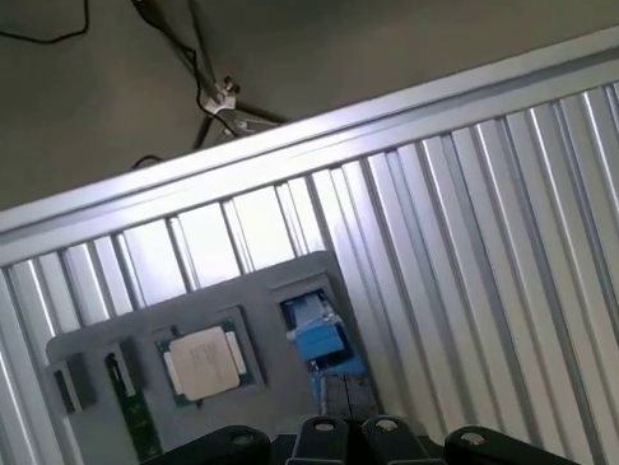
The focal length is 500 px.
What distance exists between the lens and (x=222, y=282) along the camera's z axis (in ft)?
1.117

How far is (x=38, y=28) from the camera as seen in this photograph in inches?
45.37

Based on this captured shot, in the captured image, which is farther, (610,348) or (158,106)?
(158,106)

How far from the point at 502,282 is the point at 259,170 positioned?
186 mm

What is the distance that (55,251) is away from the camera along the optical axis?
342 millimetres

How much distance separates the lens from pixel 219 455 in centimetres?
9.4

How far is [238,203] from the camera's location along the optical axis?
0.345m

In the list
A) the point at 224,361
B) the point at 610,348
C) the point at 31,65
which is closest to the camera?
the point at 224,361

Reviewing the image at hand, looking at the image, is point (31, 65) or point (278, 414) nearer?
point (278, 414)

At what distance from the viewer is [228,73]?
3.792 feet

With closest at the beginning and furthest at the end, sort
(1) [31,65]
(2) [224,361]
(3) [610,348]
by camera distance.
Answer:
(2) [224,361] → (3) [610,348] → (1) [31,65]

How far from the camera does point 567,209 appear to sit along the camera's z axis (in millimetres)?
350

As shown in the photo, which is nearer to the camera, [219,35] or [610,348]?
[610,348]

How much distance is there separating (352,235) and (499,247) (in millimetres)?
103

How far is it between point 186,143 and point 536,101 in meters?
0.925

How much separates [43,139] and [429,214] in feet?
3.544

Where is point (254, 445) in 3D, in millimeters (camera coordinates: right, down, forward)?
(-11, 42, 99)

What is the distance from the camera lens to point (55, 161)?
1147 mm

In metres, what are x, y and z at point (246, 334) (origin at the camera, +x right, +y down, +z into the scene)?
(-0.041, 0.066, 0.325)

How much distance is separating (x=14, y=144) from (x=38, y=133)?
0.203 feet

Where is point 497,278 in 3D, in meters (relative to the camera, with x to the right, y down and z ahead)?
(0.131, 0.032, 0.348)

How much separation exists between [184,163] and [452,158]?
7.35 inches

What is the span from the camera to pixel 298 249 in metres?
0.345
